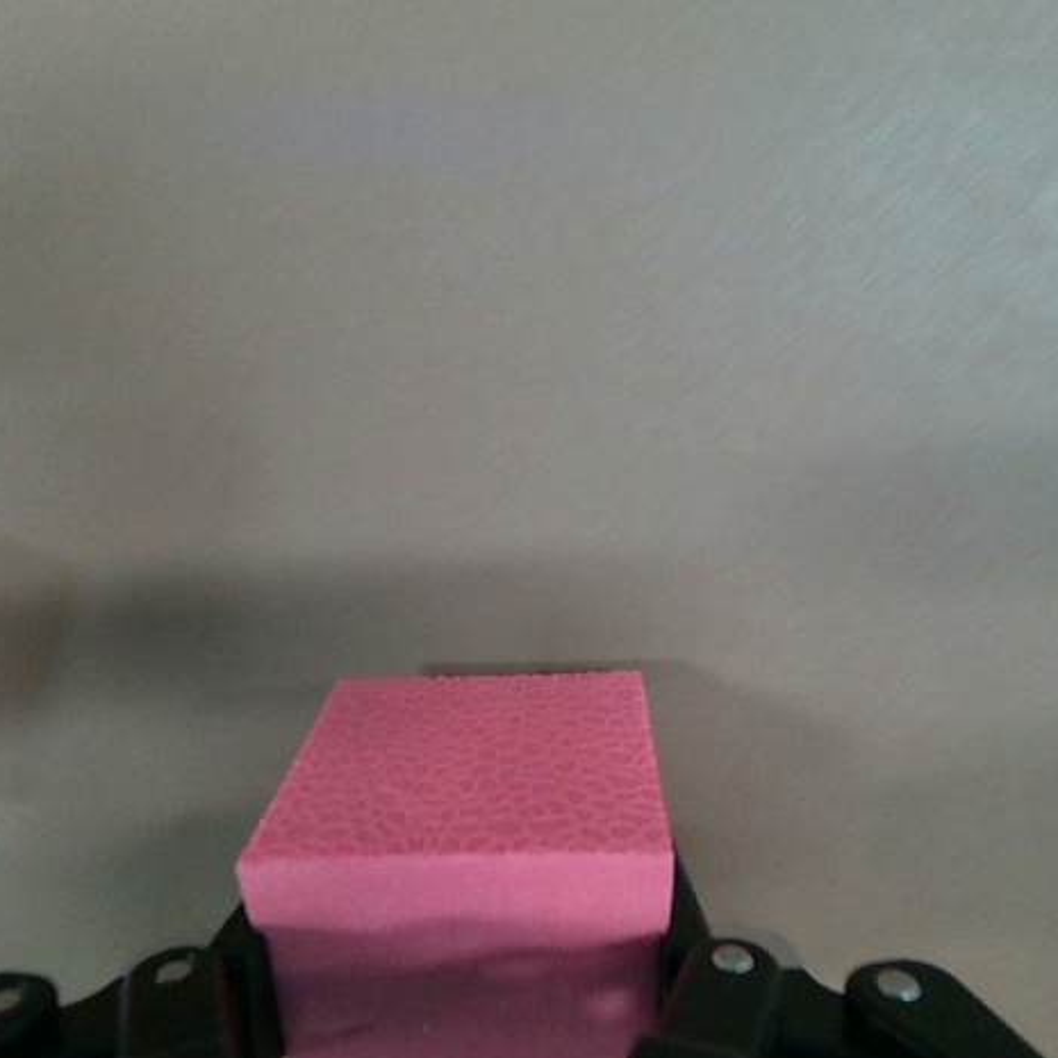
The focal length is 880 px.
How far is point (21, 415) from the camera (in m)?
0.200
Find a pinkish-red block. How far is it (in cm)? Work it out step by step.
Pixel: (458, 858)
Edge pixels: (240, 881), (670, 881)
Size in pixels = 670 - 240 = 430 px
Physical size ≈ 5.7 cm
Depth = focal length * physical size / size in pixels = 880 * 5.7 / 430 = 11.7 cm
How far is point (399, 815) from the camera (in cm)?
12.5
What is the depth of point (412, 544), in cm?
19.3
